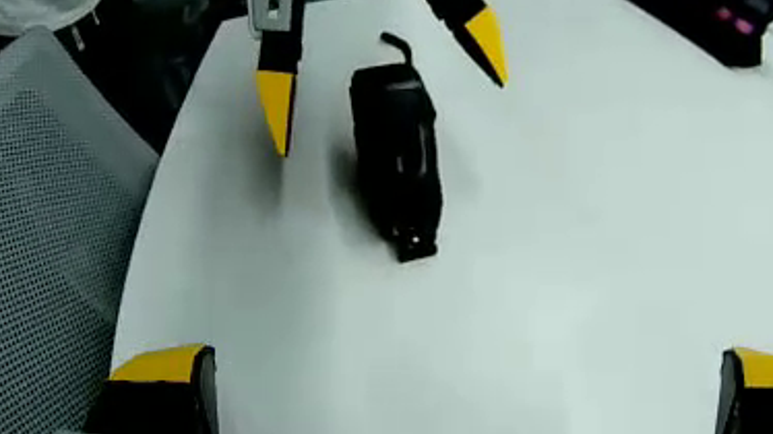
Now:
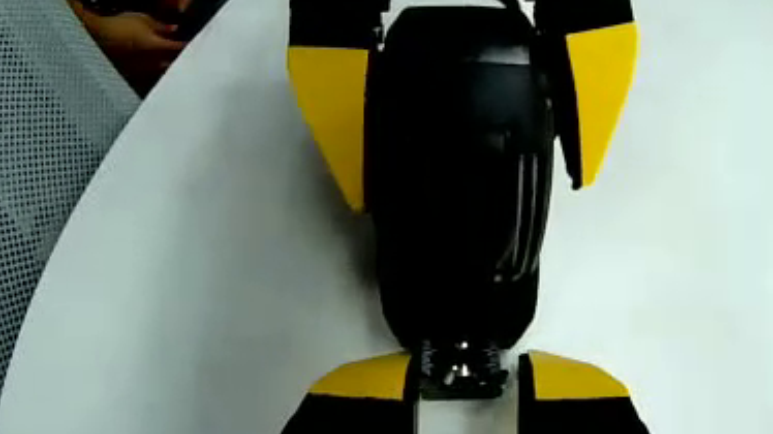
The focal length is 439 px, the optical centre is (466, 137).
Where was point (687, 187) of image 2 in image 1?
[532, 137]
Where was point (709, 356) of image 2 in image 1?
[557, 221]
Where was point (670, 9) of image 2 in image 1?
[522, 25]
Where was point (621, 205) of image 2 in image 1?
[491, 154]
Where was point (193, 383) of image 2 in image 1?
[266, 298]
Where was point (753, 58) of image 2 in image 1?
[586, 48]
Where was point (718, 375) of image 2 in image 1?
[564, 230]
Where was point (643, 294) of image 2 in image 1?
[510, 196]
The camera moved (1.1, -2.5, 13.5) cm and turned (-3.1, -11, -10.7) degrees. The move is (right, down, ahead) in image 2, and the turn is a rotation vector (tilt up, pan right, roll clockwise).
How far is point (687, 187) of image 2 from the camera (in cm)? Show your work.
In image 1: (532, 137)
Lens distortion: too large to triangulate
Depth by eye ≈ 18.7 cm
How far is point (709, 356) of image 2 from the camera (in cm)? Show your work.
In image 1: (557, 221)
Lens distortion: too large to triangulate
Depth by eye ≈ 12.7 cm
